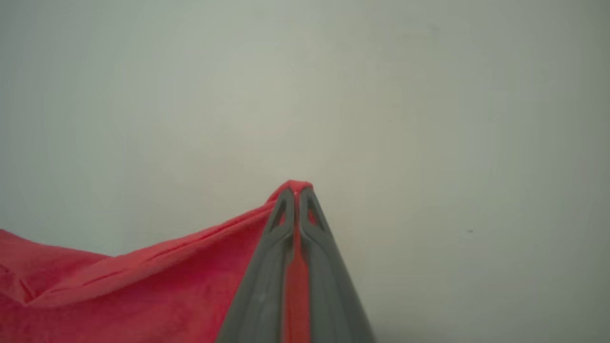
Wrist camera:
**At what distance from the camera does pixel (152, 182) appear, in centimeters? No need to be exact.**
About 49 cm.

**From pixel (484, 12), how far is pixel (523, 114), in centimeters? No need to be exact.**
Approximately 16 cm.

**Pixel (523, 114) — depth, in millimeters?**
Looks like 329 mm.

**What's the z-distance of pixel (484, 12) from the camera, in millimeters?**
335 mm, roughly.

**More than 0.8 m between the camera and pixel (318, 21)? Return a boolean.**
false

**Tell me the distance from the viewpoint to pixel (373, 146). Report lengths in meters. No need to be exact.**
0.39 m.

